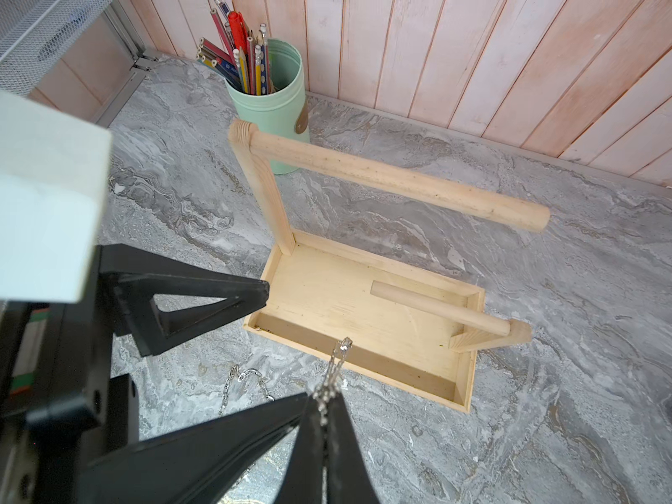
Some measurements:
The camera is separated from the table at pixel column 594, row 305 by 42.5 centimetres.
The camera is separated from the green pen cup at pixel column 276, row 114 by 38.1 centimetres.
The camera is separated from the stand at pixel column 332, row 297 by 42.8 centimetres.
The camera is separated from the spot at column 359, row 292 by 43.1 centimetres.
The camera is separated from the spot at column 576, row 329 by 41.4 centimetres.
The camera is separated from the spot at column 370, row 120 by 54.0 centimetres.
